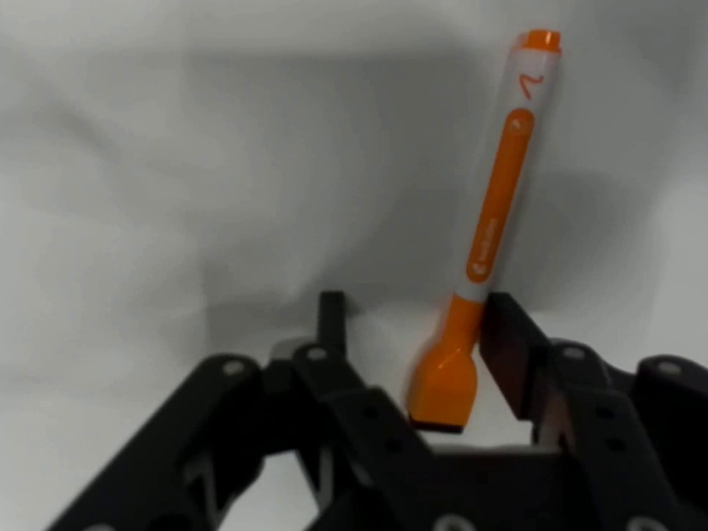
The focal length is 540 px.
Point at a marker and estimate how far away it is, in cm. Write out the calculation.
Pixel: (444, 386)
Edge pixels: (433, 429), (532, 30)
Size in the image = √((532 − 433)² + (429 − 30)²) = 411 px
Actual size ≈ 12.6 cm
Distance = focal length × actual size ÷ size in the image = 540 × 12.6 ÷ 411 = 16.6 cm
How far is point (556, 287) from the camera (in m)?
0.181
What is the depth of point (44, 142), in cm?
15.6
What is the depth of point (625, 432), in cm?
9.1
